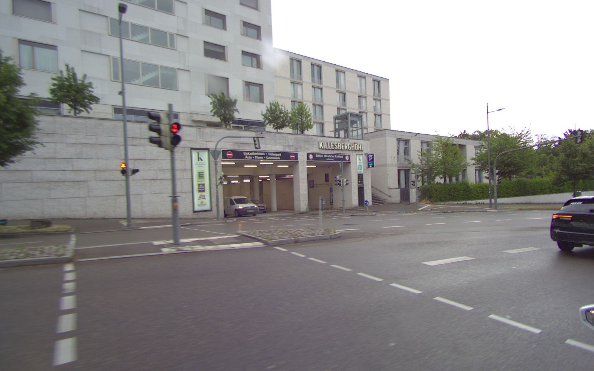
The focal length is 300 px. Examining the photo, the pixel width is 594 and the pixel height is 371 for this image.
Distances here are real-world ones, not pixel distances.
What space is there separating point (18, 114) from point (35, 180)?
21.4 ft

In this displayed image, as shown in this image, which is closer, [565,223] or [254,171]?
[565,223]

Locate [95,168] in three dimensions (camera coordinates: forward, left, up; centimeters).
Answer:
(1903, 1271, 118)

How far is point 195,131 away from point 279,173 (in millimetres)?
16202

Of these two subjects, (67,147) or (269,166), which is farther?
(269,166)

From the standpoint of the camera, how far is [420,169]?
116 feet

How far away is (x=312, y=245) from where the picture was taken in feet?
26.2

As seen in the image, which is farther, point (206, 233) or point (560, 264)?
point (206, 233)

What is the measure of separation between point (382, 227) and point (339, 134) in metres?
22.5

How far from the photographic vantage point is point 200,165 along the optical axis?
75.7ft

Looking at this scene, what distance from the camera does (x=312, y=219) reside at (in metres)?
18.7

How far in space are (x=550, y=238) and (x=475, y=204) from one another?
92.8 feet

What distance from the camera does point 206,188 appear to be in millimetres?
23248

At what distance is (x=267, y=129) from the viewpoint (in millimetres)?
32188

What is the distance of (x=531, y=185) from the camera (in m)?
40.4

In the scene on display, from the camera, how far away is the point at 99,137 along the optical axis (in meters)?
19.1

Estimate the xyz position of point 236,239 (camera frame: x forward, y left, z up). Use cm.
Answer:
(840, 172, -138)

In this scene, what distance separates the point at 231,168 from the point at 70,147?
1648 centimetres

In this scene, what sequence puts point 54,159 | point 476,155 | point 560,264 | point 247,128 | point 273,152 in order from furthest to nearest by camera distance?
1. point 476,155
2. point 247,128
3. point 273,152
4. point 54,159
5. point 560,264

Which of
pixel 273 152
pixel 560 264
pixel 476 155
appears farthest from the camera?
pixel 476 155

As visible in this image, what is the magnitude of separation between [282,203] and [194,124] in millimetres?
21361

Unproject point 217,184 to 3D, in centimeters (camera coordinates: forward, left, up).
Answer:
(2055, 548, 19)

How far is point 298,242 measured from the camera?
819 cm
